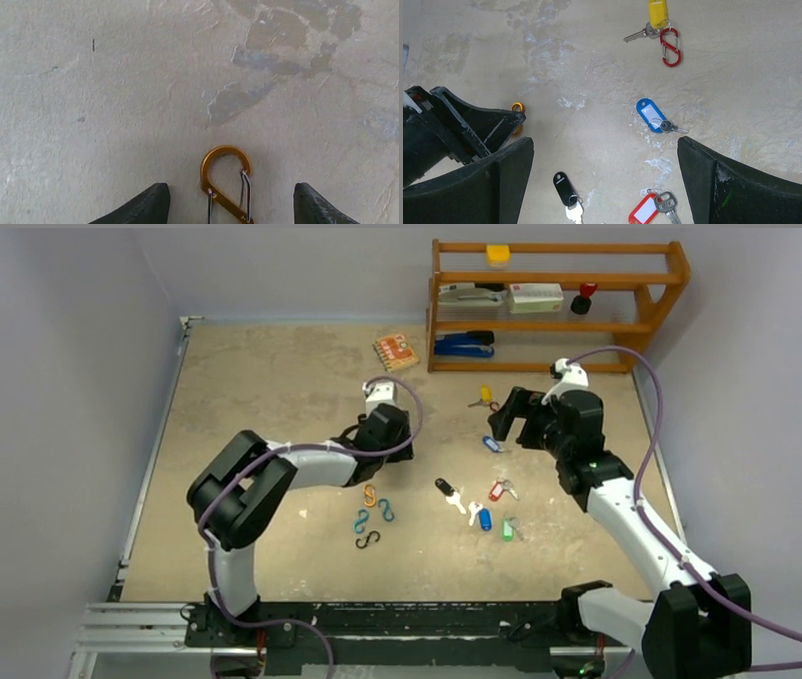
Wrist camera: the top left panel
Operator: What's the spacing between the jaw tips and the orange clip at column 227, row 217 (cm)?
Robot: Approximately 2 cm.
